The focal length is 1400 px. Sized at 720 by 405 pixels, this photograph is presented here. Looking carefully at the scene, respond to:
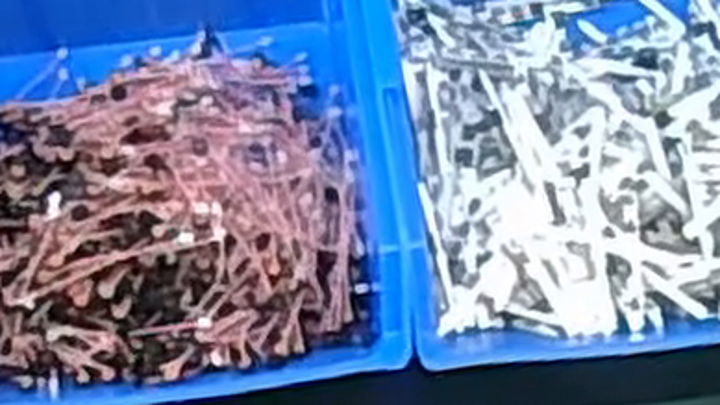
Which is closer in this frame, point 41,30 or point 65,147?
point 65,147

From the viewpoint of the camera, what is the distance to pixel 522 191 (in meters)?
0.36

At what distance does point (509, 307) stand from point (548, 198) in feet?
0.10

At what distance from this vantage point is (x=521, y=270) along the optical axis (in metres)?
0.36

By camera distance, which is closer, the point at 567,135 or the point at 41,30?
the point at 567,135

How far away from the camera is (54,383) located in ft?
1.12

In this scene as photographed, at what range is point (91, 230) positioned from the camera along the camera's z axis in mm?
354

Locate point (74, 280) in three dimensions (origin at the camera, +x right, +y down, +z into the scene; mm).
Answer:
(-70, 19, 345)

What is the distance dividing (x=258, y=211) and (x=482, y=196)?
0.06 m

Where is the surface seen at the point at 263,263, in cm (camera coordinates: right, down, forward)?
(-2.4, 1.5, 35.5)

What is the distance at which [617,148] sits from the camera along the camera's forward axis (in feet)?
1.18

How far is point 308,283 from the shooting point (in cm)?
35.3

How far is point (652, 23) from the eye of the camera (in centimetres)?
42.2

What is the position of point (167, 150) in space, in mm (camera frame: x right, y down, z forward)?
(-51, -14, 368)

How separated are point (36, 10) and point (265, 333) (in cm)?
12.9

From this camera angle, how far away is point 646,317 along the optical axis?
0.35 m

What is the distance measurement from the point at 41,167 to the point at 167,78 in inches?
1.87

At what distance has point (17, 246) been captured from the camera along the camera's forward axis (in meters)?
0.35

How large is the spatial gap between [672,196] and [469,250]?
0.05 meters

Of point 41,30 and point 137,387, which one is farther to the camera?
point 41,30

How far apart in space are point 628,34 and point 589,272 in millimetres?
99
